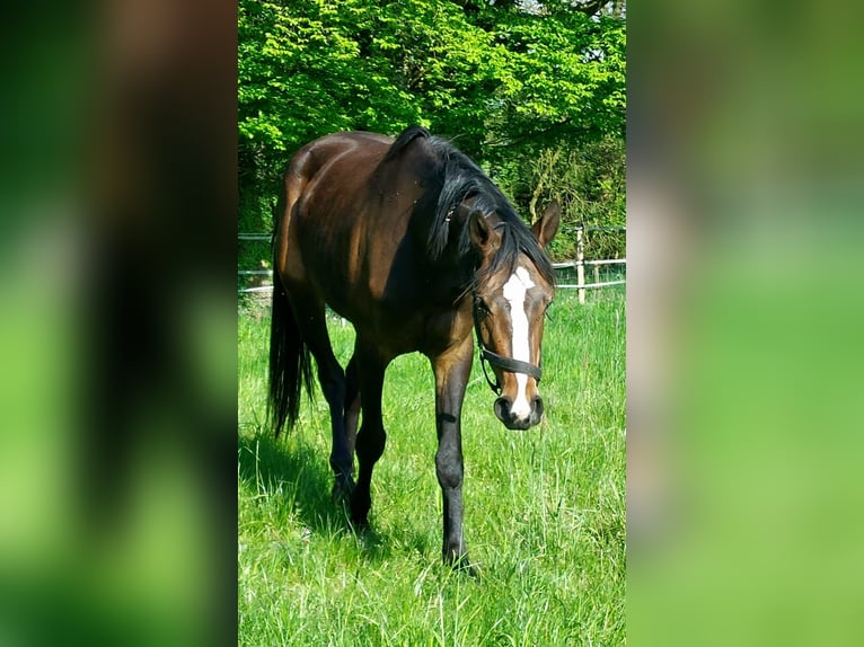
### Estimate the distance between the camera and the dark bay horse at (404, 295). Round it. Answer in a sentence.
It's 12 feet away.

